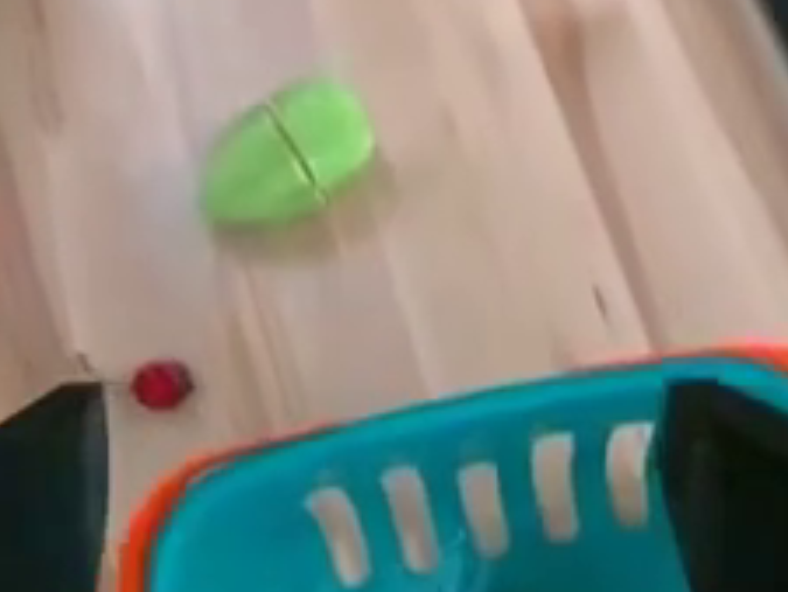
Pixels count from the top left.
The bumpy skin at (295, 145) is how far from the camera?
roughly 44.9 cm
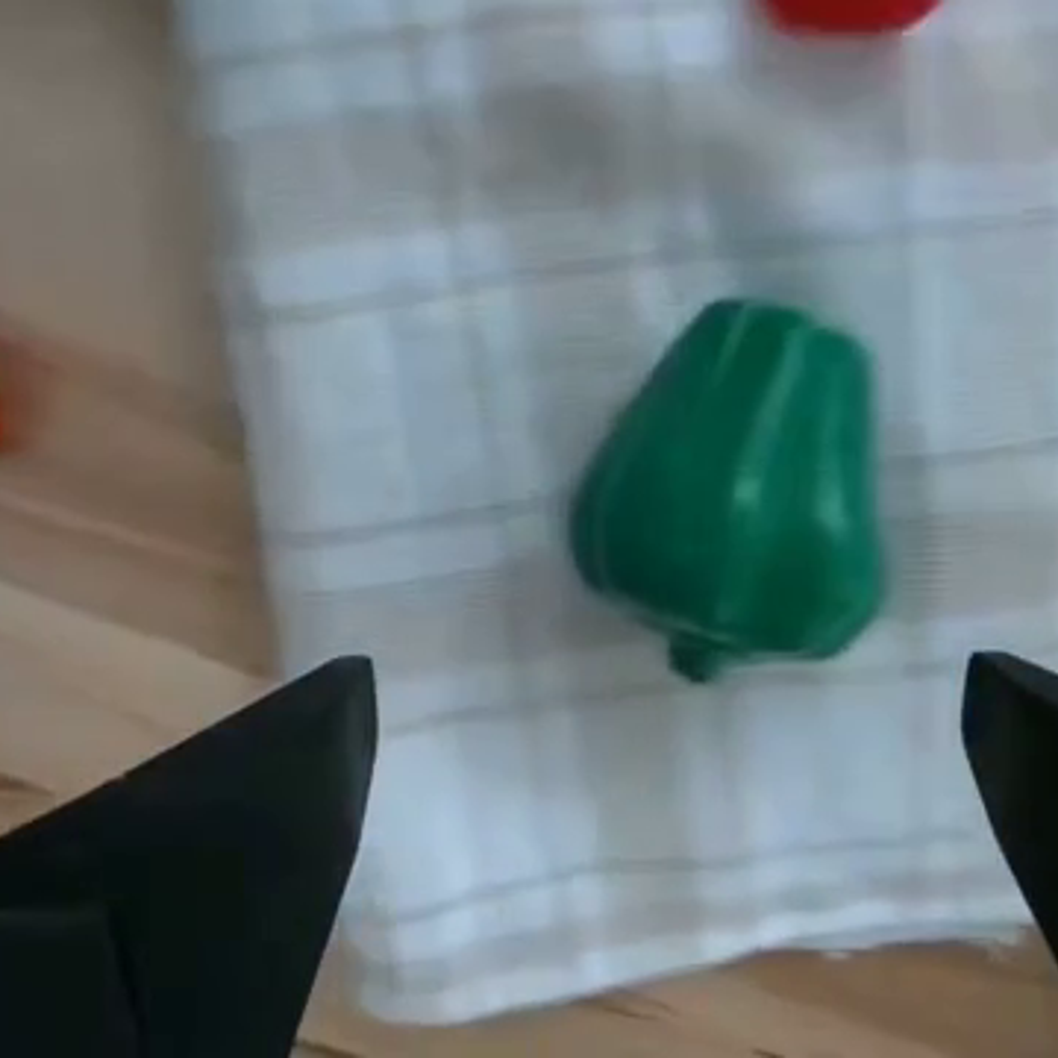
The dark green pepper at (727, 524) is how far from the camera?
roughly 14.3 cm
